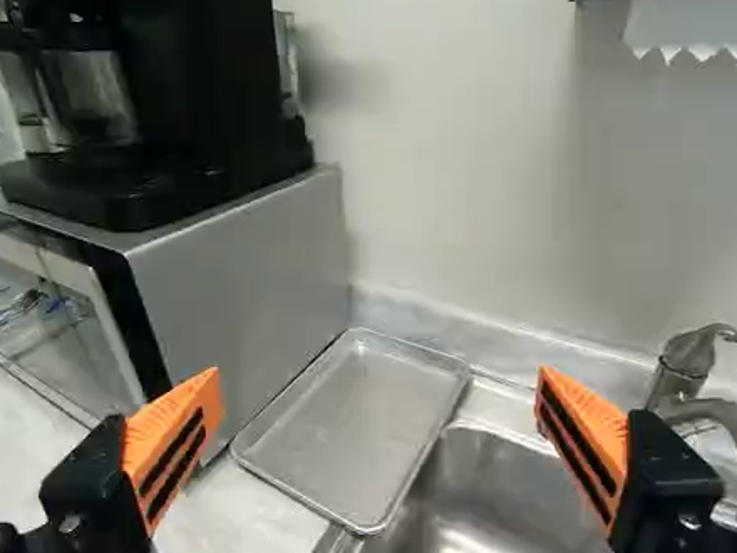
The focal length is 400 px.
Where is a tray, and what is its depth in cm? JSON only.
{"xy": [347, 436], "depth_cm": 55.9}
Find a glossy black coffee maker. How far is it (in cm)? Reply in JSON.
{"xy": [131, 47], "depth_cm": 40.4}
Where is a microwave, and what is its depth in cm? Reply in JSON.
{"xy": [101, 319], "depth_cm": 35.3}
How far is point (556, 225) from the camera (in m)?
0.551
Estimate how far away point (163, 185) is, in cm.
39.1
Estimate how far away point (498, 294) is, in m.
0.640
